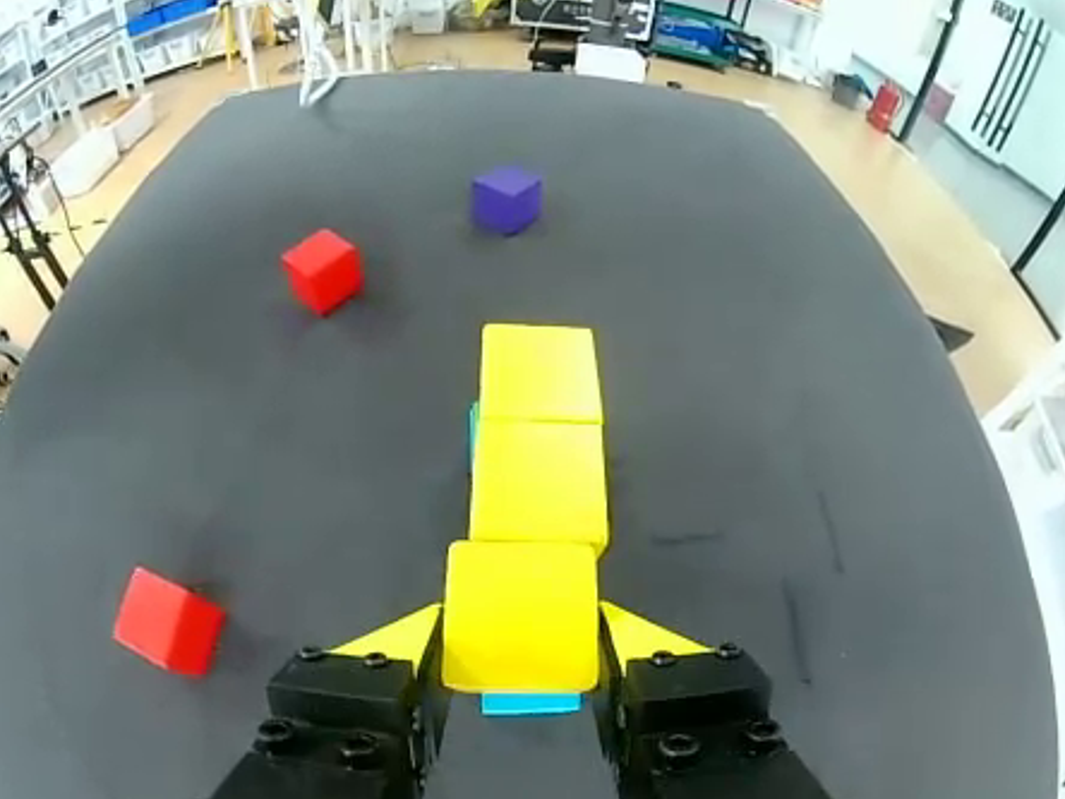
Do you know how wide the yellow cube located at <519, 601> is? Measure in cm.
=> ~2.9 cm
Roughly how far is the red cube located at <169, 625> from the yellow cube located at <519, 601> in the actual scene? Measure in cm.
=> ~13.5 cm
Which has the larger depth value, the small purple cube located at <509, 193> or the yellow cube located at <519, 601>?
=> The small purple cube
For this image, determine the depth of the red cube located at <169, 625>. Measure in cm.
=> ~13.1 cm
